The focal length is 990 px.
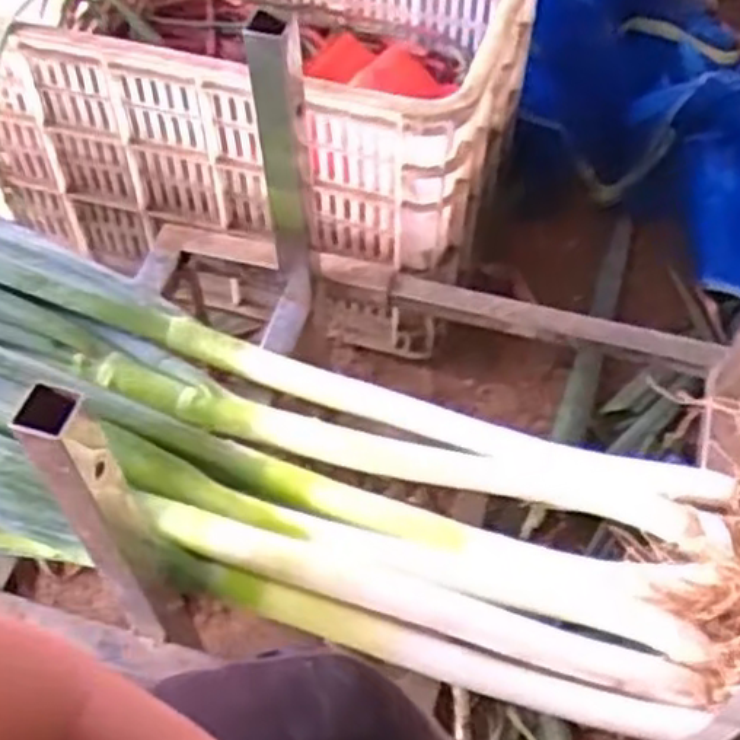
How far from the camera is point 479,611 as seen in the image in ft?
1.882

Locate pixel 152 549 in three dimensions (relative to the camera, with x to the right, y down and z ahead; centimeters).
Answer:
(-13.0, 10.7, 58.6)

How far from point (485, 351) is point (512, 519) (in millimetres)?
303

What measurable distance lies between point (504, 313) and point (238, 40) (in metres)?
0.465

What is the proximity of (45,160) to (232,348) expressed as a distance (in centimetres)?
35.1

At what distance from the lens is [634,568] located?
611 mm

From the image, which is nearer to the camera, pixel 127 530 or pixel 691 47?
pixel 127 530

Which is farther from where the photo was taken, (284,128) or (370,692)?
(284,128)

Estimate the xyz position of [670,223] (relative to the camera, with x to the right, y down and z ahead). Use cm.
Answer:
(30.9, -15.1, 102.6)

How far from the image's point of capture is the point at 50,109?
2.804 feet

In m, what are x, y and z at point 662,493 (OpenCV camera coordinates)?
(0.186, 0.079, 0.637)

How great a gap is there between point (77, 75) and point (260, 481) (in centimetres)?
40.5

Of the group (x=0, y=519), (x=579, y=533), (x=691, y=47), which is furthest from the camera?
(x=691, y=47)

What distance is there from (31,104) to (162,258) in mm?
216

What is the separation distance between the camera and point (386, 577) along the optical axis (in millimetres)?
582

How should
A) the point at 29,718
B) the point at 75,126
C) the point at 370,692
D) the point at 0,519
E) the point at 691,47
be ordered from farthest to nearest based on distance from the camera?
the point at 691,47, the point at 75,126, the point at 0,519, the point at 370,692, the point at 29,718

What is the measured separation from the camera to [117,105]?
0.830 m

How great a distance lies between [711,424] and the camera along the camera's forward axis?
685 mm

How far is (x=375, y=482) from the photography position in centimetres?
65.7

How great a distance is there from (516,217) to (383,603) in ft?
2.075

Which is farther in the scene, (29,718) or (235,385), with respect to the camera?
(235,385)

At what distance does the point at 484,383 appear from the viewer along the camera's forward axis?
940 mm

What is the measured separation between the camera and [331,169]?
801 mm
